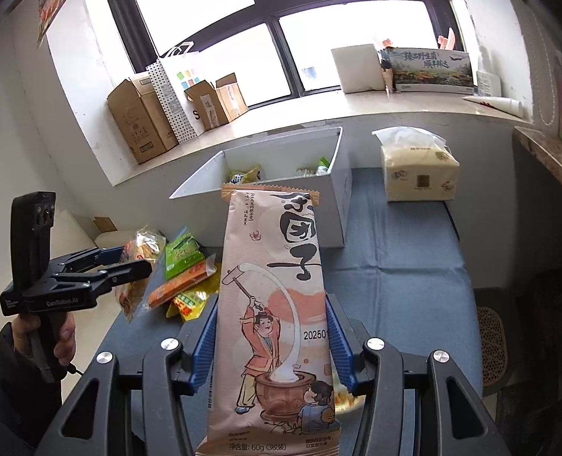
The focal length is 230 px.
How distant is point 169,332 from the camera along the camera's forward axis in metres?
0.292

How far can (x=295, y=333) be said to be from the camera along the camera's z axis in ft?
0.325

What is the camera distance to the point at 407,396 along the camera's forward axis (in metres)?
0.150

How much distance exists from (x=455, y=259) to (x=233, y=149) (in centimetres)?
48.8

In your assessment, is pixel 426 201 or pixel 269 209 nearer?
pixel 269 209

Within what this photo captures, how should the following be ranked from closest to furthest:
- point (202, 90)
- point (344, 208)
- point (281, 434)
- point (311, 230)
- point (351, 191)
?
1. point (281, 434)
2. point (311, 230)
3. point (344, 208)
4. point (351, 191)
5. point (202, 90)

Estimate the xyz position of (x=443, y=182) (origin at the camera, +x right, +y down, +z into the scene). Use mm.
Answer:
(271, -79, 311)

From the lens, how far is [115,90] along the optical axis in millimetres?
670

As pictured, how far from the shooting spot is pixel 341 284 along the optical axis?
0.918 ft

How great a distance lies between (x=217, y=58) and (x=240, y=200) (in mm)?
1132

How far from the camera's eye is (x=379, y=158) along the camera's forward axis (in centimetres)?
46.9

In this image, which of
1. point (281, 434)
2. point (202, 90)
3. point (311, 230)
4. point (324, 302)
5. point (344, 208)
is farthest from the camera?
point (202, 90)

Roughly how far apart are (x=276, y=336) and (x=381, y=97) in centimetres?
67.7

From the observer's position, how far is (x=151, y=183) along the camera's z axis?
0.728m

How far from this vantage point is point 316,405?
78 millimetres

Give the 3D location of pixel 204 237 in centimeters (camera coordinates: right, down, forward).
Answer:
(-14.2, 1.6, 41.6)

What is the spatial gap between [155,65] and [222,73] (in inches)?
14.56

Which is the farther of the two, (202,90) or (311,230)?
(202,90)

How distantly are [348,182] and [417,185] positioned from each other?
0.128 m

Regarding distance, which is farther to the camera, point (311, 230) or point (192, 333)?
point (311, 230)

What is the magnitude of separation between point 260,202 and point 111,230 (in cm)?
133.6

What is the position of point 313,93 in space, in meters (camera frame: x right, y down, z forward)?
(0.146, -0.590, 0.880)

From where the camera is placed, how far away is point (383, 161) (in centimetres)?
36.7
